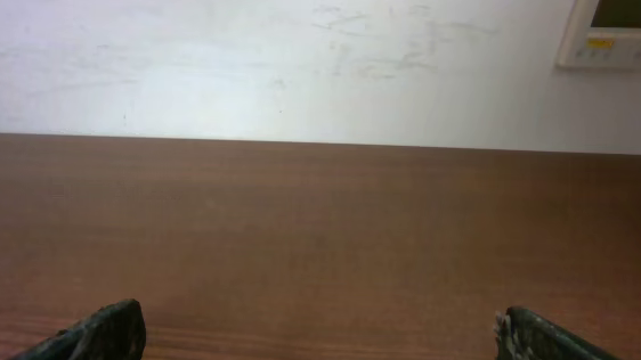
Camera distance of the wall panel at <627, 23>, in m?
From where the picture was taken, the wall panel at <627, 23> is about 0.521 meters away.

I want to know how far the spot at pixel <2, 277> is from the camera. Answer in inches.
Measured from the camera, the spot at pixel <2, 277> is 13.3 inches away.

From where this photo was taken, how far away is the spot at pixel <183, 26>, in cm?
In this image, the depth of the spot at pixel <183, 26> is roughly 55.6 centimeters.

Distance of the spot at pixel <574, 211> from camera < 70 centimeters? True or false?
True

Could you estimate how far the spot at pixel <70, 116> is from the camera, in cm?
Relative to the camera, the spot at pixel <70, 116> sits at a depth of 63.1 centimeters.

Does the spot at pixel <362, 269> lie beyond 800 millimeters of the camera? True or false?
False

